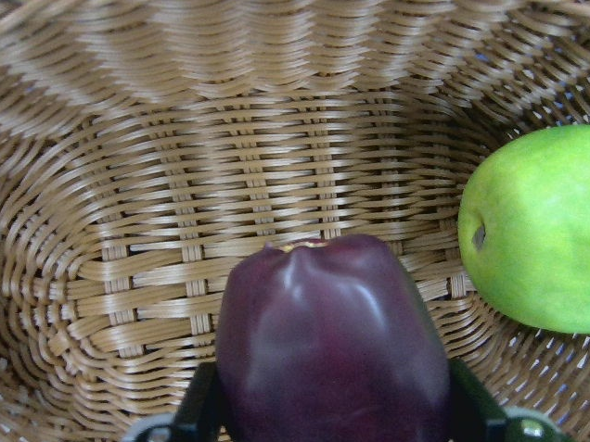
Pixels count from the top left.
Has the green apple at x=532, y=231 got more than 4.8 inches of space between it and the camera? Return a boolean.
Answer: True
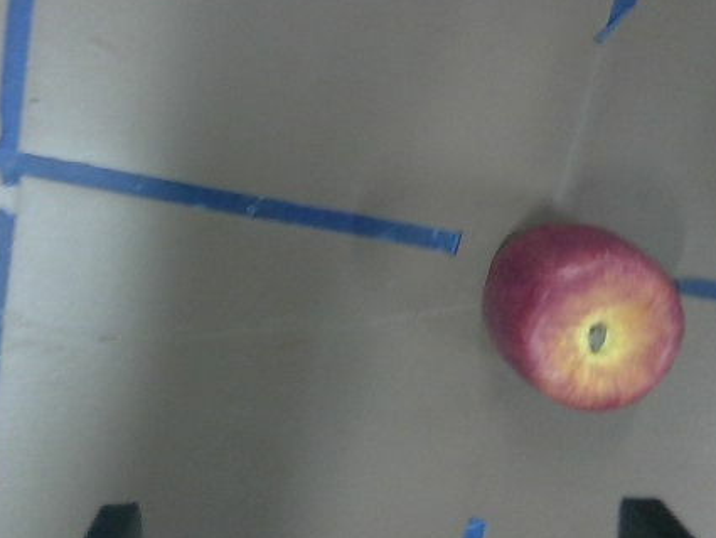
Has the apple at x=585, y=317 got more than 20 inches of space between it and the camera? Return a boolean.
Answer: False
